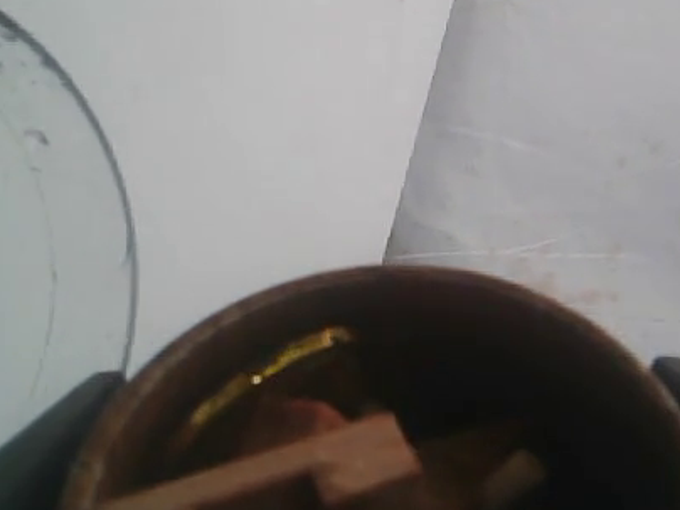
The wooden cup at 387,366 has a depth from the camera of 5.1 in.
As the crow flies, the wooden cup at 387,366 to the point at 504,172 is 26.8 in.
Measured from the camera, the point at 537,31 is 34.2 in away.
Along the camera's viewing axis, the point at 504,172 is 31.0 in out.
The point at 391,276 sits 4.8 in from the camera.
